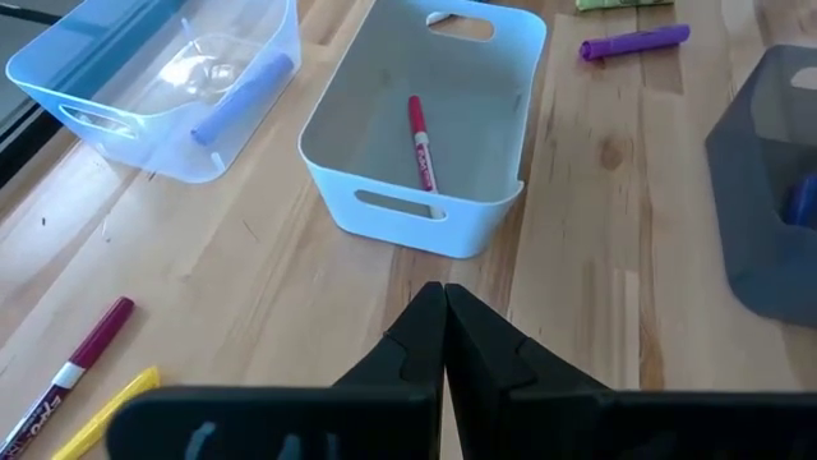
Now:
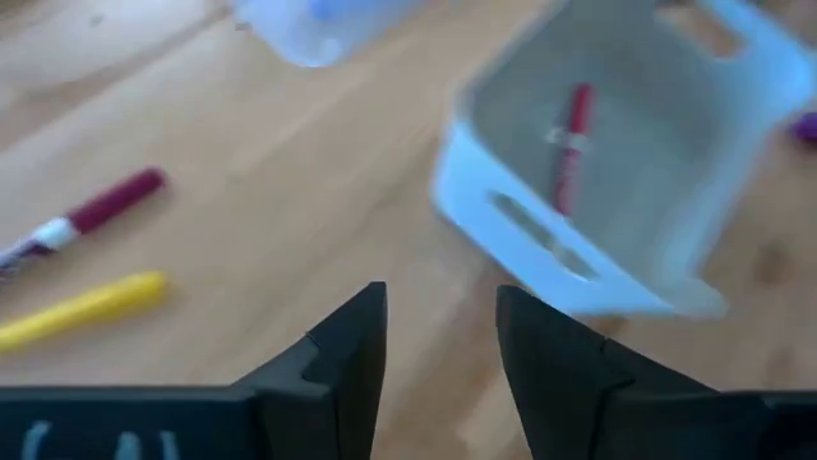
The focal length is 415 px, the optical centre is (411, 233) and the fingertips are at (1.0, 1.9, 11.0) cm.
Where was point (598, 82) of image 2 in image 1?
[420, 90]
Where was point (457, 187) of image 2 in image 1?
[338, 203]
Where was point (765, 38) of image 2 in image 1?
[496, 17]
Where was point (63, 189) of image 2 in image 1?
[58, 350]
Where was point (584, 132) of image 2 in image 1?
[422, 129]
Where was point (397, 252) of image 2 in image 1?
[326, 274]
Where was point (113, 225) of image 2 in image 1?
[107, 353]
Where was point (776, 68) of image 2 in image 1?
[517, 30]
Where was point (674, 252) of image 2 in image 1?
[511, 171]
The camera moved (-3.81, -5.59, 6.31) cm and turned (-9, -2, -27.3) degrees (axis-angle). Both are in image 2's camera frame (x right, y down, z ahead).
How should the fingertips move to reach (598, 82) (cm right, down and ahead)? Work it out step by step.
Same point in image 1: (420, 90)
Lens distortion: small
Corrected for the turn = (420, 90) rotated by (9, 2, 27.3) degrees = (520, 40)
Disparity in x = 520 - 598 = -78 px
Pixels from centre = 520 - 411 = 109 px
Depth = (focal length * move right - pixels from centre * move ahead) / disparity = (415 * (-3.81) - 109 * 6.31) / (-78) = (-1581.15 - 687.79) / (-78) = -2268.94 / (-78) = 29.1 cm
Right of the camera = (x - centre x) * depth / focal length = (598 - 411) * 29.1 / 415 = 13.1 cm
Down from the camera = (y - centre y) * depth / focal length = (82 - 233) * 29.1 / 415 = -10.6 cm
From the fingertips = (right, down, depth) - fingertips = (13.1, -10.6, 29.1) - (1.0, 1.9, 11.0) = (12.1, -12.5, 18.1) cm
Would closing now pinch that exact spot? no
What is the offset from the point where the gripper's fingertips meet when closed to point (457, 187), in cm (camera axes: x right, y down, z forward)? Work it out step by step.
Same point in image 1: (338, 203)
Lens distortion: small
Corrected for the turn = (338, 203) rotated by (9, 2, 27.3) degrees = (388, 111)
Disparity in y = 111 - 187 = -76 px
Pixels from centre = 111 - 233 = -122 px
Depth = (focal length * move down - pixels from centre * move ahead) / disparity = (415 * (-5.59) - (-122) * 6.31) / (-76) = (-2319.85 - (-769.82)) / (-76) = -1550.03 / (-76) = 20.4 cm
Right of the camera = (x - centre x) * depth / focal length = (457 - 411) * 20.4 / 415 = 2.3 cm
Down from the camera = (y - centre y) * depth / focal length = (187 - 233) * 20.4 / 415 = -2.3 cm
From the fingertips = (right, down, depth) - fingertips = (2.3, -2.3, 20.4) - (1.0, 1.9, 11.0) = (1.3, -4.2, 9.4) cm
Would closing now pinch that exact spot? no
